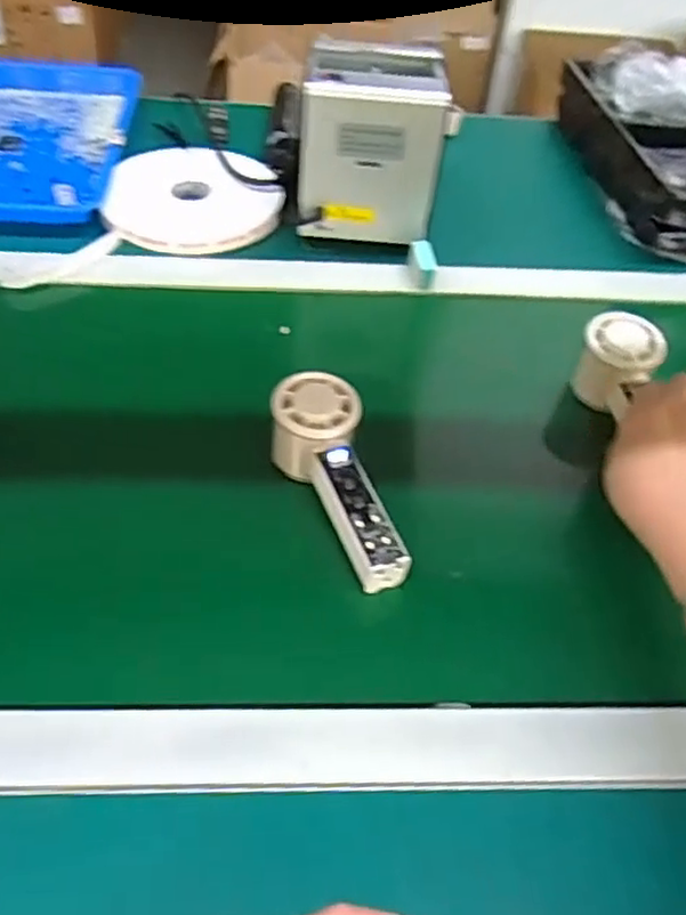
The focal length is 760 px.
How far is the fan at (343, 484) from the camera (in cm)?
50.5
